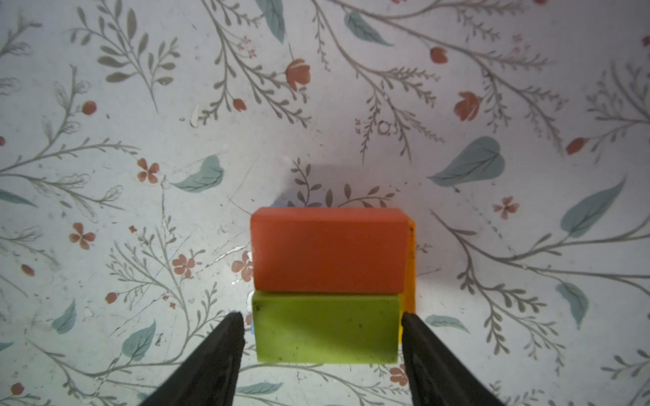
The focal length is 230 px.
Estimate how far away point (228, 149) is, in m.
0.111
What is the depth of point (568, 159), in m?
0.104
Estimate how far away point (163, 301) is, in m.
0.129
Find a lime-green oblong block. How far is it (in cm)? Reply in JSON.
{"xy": [323, 326], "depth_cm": 9.2}
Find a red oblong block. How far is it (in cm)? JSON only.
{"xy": [328, 249], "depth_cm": 8.6}
